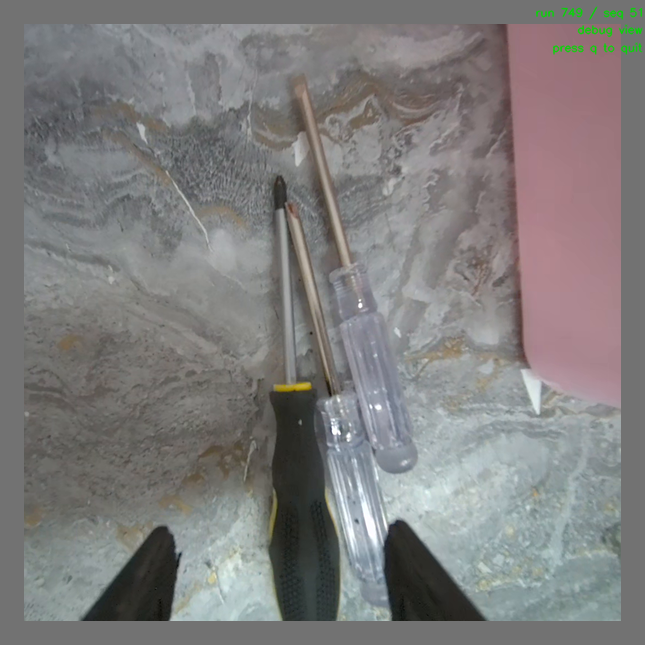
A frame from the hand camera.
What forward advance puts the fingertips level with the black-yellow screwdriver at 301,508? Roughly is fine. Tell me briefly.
I'd say 27 millimeters.
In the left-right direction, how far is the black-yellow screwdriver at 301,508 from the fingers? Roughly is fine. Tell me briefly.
That's 9 millimeters right.
